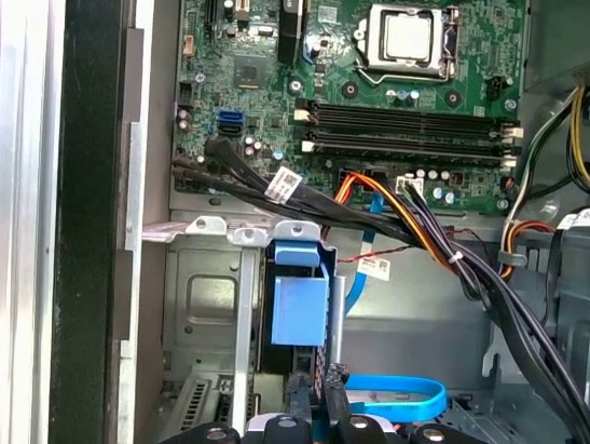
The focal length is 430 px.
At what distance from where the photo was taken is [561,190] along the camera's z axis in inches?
12.78

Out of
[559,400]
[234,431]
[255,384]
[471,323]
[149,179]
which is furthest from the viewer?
[471,323]

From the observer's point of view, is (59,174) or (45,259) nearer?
(59,174)

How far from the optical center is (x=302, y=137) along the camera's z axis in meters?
0.293

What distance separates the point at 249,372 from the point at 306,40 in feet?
0.745

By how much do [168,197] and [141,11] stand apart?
0.549 feet

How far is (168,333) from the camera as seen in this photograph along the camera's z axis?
0.309 m

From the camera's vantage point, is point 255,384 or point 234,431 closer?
point 234,431

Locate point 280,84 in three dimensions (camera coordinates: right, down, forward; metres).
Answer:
(-0.010, -0.095, 0.297)

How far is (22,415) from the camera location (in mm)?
312

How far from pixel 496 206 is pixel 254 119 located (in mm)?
186

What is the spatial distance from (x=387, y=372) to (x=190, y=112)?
24.1 cm

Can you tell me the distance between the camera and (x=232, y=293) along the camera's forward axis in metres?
0.314

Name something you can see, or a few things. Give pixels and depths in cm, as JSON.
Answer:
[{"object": "motherboard", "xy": [375, 81], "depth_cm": 30.1}]

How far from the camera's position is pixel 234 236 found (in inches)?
6.28

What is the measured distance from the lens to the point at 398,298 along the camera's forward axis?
1.078ft

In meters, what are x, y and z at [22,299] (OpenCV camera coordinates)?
(-0.201, 0.057, 0.308)

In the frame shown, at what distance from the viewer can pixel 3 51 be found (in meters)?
0.301
